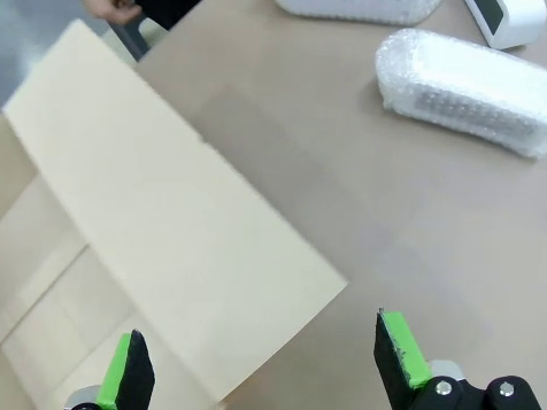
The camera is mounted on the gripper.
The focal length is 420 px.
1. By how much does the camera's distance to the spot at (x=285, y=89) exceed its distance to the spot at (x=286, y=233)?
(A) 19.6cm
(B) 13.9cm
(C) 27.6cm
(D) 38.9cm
(B) 13.9cm
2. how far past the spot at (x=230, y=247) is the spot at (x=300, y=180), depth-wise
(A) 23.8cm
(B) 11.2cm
(B) 11.2cm
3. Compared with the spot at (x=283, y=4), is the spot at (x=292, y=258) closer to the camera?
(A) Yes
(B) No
(A) Yes
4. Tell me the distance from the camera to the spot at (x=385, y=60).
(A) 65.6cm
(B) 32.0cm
(B) 32.0cm
